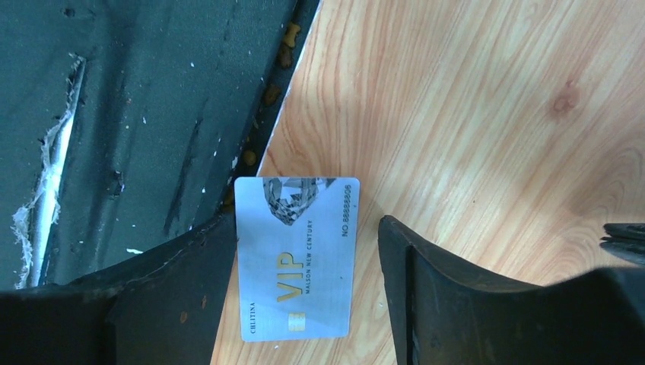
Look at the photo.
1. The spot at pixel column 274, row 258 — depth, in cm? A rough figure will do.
about 15 cm
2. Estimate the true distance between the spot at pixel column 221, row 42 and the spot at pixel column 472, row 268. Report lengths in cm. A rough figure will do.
about 11 cm
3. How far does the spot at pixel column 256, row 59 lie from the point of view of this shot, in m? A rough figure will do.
about 0.12 m
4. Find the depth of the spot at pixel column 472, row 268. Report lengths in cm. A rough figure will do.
about 8 cm
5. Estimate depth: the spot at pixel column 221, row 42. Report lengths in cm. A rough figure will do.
about 12 cm
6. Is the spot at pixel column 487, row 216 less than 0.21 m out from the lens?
yes
